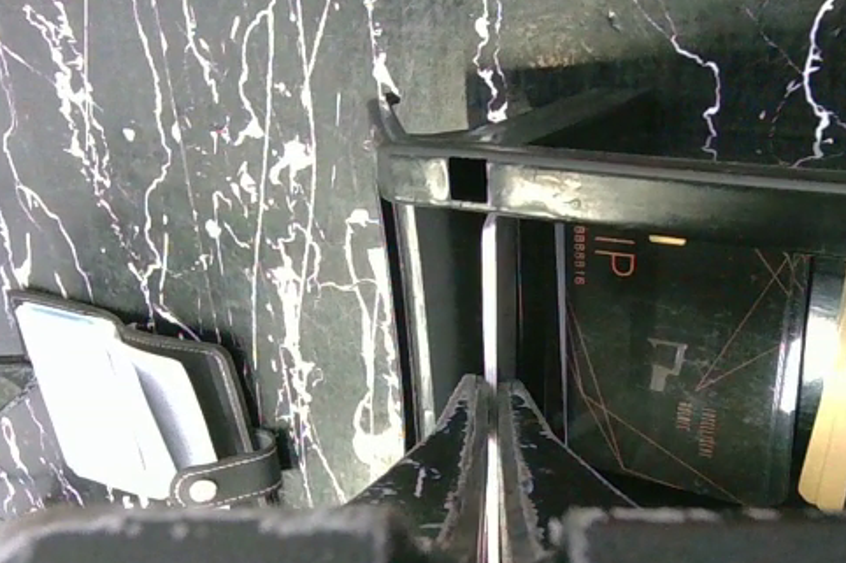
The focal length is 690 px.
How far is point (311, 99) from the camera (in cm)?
21.1
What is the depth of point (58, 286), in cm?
32.3
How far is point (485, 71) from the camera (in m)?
0.181
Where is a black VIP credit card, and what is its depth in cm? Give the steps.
Location: (681, 328)
Edges: (565, 355), (797, 378)
Span in pixels = sqrt((797 - 565)^2 + (378 - 355)^2) = 233 px
Actual span: about 5.9 cm
Depth = focal length * actual span / span in pixels = 690 * 5.9 / 233 = 17.5 cm
